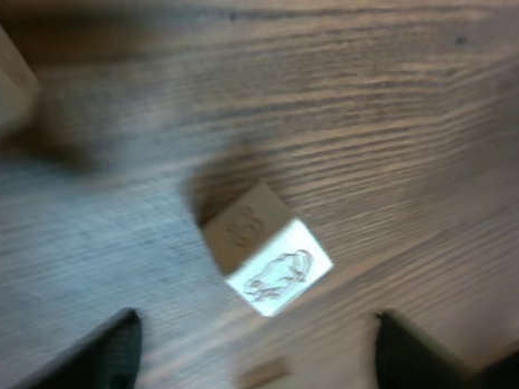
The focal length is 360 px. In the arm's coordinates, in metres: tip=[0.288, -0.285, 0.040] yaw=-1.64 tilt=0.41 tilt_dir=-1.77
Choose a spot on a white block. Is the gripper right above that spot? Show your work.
White block: pixel (271, 258)
Where the gripper would land: (217, 269)
Offset right in the picture: about 0.016 m
Offset up in the picture: about 0.004 m
Picture right, in the arm's axes = (cos(yaw), sin(yaw)) = (cos(-1.64), sin(-1.64)) = (-0.069, -0.998)
Picture up, in the arm's axes = (-sin(yaw), cos(yaw)) = (0.998, -0.069)
Move = offset right * picture right + offset up * picture up = 0.016 * (-0.069, -0.998) + 0.004 * (0.998, -0.069) = (0.003, -0.016) m
New position = tip + move = (0.288, -0.285) + (0.003, -0.016) = (0.291, -0.301) m
Length of the move = sqrt(0.003^2 + (-0.016)^2) = 0.016 m
Lined up (within 0.02 m)? 0.016 < 0.02, so yes
